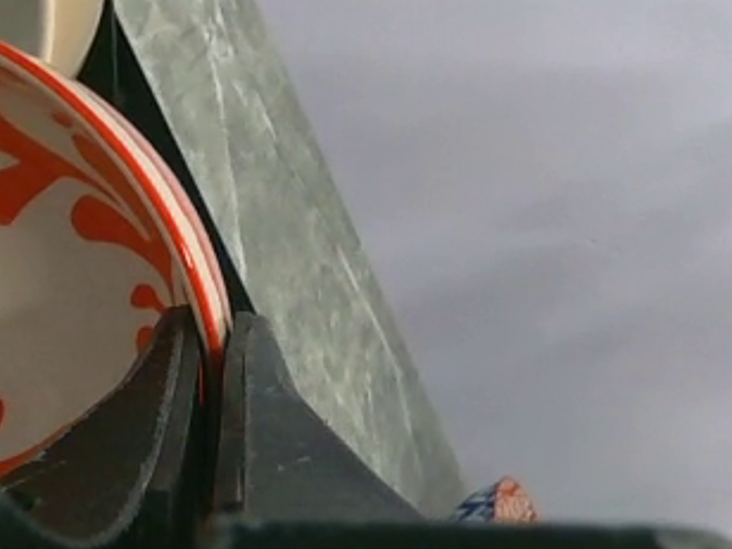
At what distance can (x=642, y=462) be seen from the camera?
672 mm

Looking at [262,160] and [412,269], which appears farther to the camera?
[412,269]

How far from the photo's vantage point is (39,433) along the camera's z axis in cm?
16.5

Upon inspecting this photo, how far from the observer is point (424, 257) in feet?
2.08

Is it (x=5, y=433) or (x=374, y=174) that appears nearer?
(x=5, y=433)

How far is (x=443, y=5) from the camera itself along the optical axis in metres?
0.56

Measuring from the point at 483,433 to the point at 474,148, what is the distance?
0.21 m

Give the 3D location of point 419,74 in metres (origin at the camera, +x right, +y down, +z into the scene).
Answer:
(0.033, -0.124, 0.580)

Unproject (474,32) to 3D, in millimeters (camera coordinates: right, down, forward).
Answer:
(64, -146, 564)

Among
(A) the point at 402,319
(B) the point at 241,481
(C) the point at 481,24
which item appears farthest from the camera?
(A) the point at 402,319

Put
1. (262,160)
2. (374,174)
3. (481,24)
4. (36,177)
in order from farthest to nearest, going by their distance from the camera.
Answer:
(374,174), (481,24), (262,160), (36,177)

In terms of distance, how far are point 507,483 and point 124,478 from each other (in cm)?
51.3

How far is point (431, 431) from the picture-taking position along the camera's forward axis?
2.113 ft

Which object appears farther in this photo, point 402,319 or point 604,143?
point 402,319

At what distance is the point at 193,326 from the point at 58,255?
4.4 centimetres

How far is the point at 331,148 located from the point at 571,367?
8.62 inches

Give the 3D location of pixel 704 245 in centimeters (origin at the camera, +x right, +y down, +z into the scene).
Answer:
(20.6, -1.8, 59.4)

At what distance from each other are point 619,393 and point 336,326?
0.730 feet

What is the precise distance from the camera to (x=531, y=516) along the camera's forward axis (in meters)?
0.60

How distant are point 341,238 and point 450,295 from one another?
0.10m

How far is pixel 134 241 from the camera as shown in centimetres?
15.6

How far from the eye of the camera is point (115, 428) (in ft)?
0.31

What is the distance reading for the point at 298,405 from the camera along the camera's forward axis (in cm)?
10.4
